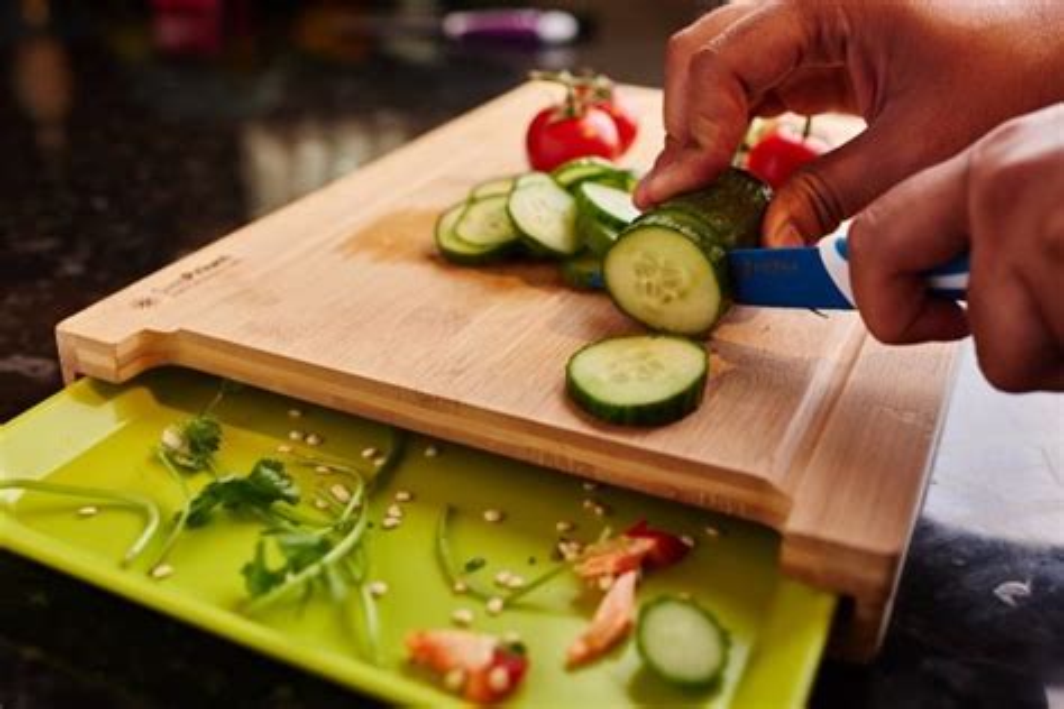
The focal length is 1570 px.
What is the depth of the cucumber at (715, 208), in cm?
50.6
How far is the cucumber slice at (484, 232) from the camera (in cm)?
55.6
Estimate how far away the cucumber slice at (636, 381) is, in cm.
45.3
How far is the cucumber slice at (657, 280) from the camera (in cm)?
49.3
